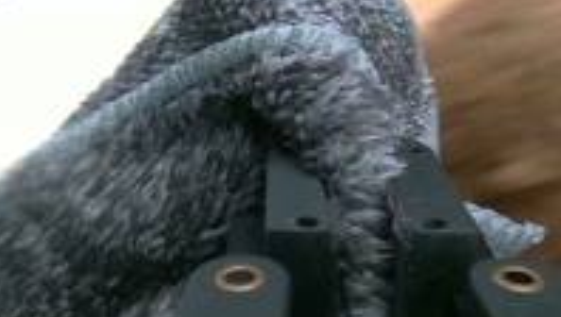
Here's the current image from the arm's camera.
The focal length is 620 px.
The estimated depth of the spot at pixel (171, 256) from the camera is 0.108m.
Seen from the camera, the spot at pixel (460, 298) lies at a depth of 0.080m.
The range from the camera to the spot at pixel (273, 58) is 0.106m.
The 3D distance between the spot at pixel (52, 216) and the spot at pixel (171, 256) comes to 0.021m.
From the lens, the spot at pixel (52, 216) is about 0.104m away.
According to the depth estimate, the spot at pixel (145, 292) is 0.107m from the camera.
